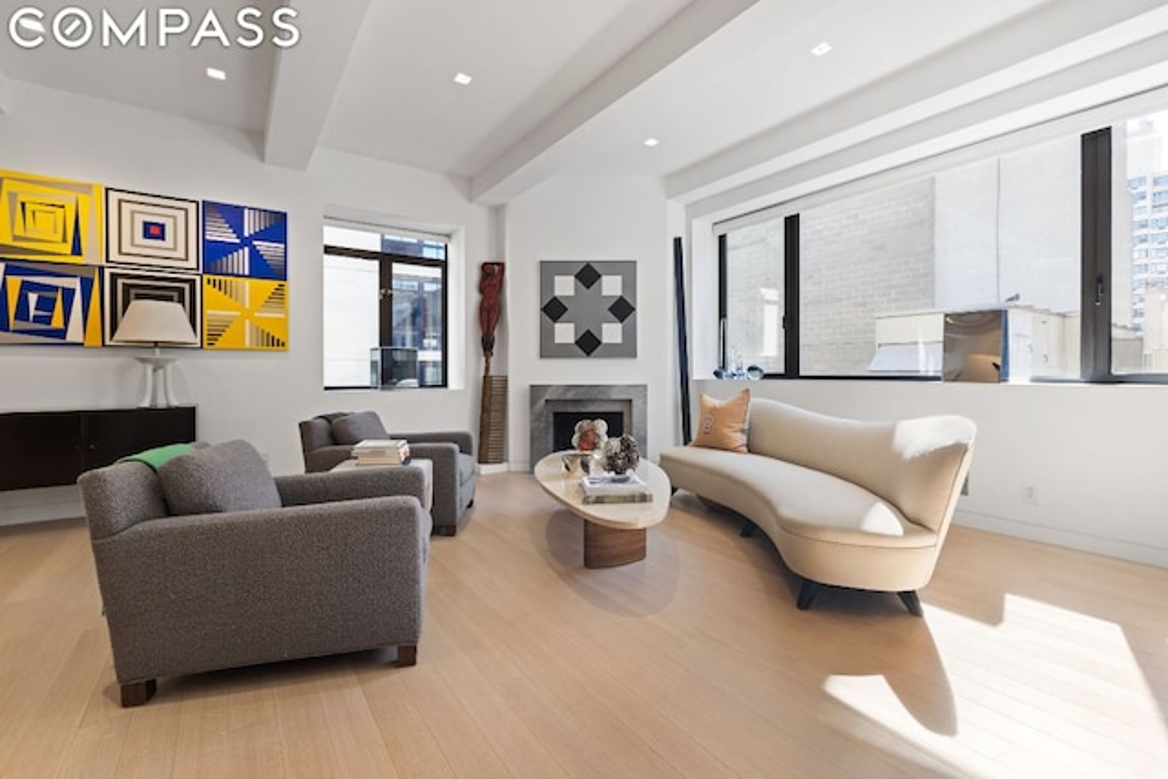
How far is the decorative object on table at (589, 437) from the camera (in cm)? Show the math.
Opposite edges: (571, 438), (608, 438)
True size: about 24.6 cm
Apparent size = 608 - 571 = 37 px
Focal length: about 550 px
Depth = focal length * true size / apparent size = 550 * 24.6 / 37 = 365.7 cm
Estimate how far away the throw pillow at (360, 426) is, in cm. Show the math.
Opposite edges: (331, 432), (383, 423)
True size: about 33.3 cm
Apparent size = sqrt((383 - 331)^2 + (432 - 423)^2) = 53 px
Depth = focal length * true size / apparent size = 550 * 33.3 / 53 = 345.6 cm
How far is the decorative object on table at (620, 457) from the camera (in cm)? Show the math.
Opposite edges: (623, 434), (623, 474)
True size: about 22.8 cm
Apparent size = 474 - 434 = 40 px
Depth = focal length * true size / apparent size = 550 * 22.8 / 40 = 313.5 cm
